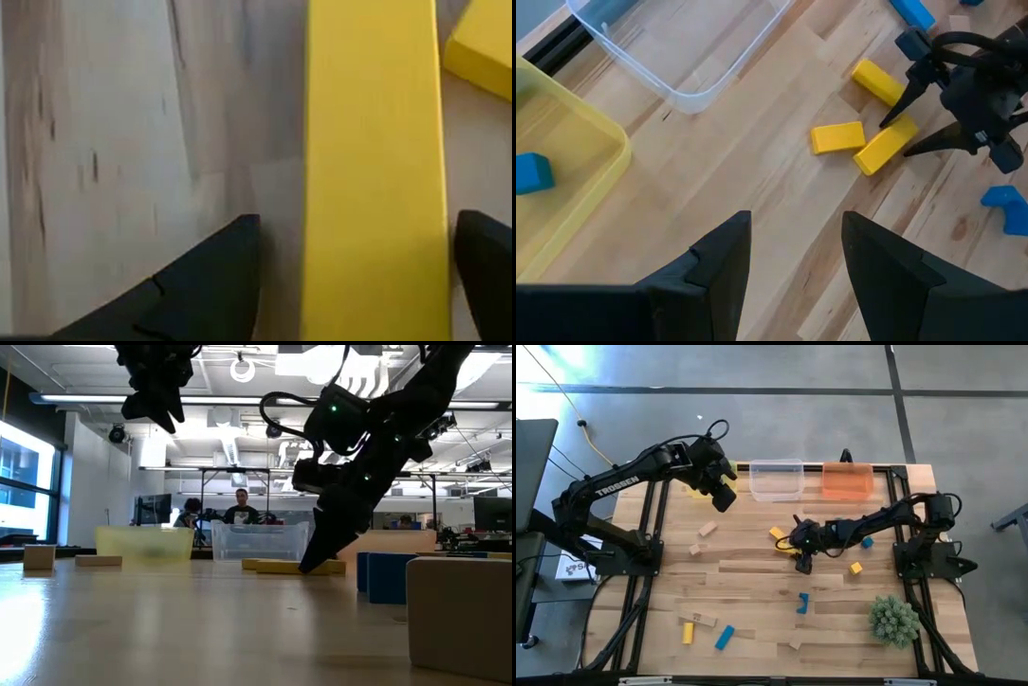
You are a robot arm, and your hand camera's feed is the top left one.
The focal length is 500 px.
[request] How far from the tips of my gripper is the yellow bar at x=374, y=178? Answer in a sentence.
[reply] The separation between the fingertips and the yellow bar at x=374, y=178 measures 16 mm.
